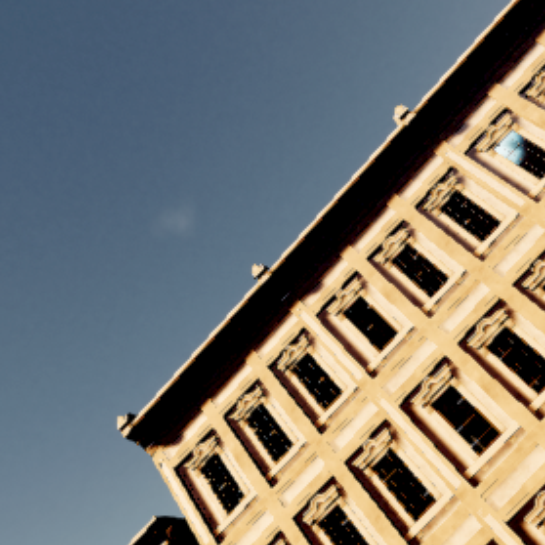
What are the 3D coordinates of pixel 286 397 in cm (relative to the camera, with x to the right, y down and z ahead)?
(37, 284, 1410)

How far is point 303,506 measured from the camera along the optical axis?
13.1 metres

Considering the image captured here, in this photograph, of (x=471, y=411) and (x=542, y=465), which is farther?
(x=471, y=411)

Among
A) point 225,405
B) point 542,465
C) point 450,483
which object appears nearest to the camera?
point 542,465

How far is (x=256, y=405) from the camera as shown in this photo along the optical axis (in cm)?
1465

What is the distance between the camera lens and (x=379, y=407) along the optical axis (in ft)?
42.0

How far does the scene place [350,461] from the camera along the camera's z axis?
1293 cm

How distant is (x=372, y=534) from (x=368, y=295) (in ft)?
16.5

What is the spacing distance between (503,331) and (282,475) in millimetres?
5692

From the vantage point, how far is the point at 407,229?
557 inches

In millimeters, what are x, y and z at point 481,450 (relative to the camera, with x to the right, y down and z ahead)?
(4027, 3406, 11582)

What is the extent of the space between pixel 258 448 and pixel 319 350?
2.59 metres

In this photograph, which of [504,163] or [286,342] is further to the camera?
[286,342]

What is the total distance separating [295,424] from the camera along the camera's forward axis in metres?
13.7

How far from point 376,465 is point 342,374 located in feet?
6.97

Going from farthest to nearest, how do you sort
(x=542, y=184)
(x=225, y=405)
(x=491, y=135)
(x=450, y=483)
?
(x=225, y=405), (x=491, y=135), (x=542, y=184), (x=450, y=483)

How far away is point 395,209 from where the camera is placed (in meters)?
14.3

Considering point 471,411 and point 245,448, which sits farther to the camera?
point 245,448

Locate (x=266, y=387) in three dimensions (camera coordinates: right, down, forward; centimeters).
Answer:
(-7, 268, 1447)

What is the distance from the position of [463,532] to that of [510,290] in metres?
4.70

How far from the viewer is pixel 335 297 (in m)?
14.5

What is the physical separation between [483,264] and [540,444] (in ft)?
12.3

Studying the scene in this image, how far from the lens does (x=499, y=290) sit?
12.3 metres
